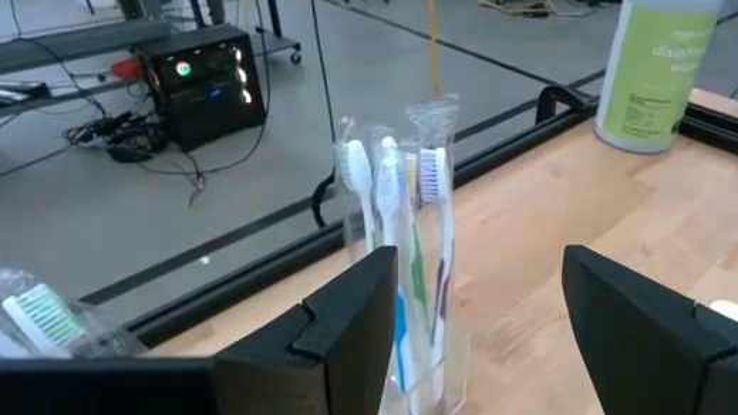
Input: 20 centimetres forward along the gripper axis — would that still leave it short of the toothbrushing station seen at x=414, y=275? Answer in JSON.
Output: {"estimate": false}
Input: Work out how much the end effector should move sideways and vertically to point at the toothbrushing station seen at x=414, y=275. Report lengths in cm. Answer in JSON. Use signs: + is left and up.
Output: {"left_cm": 2.3, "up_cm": -8.7}
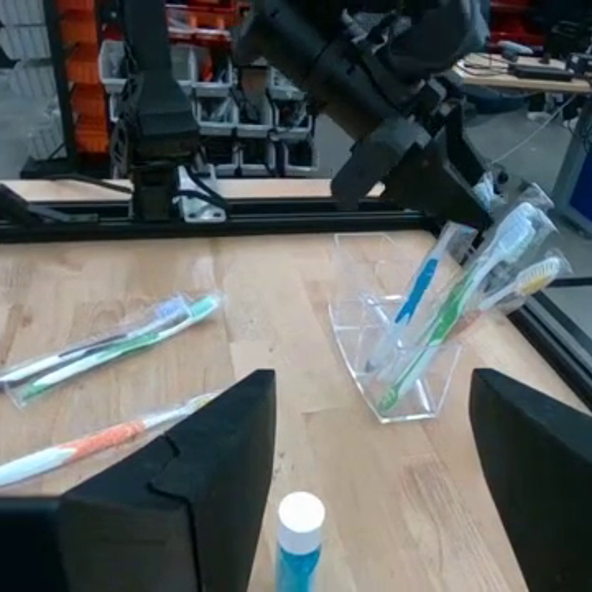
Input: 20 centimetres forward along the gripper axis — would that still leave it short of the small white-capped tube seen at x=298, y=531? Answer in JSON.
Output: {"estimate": false}
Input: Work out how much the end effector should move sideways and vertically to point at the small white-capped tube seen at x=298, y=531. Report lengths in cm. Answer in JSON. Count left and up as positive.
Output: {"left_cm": 2.2, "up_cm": -13.5}
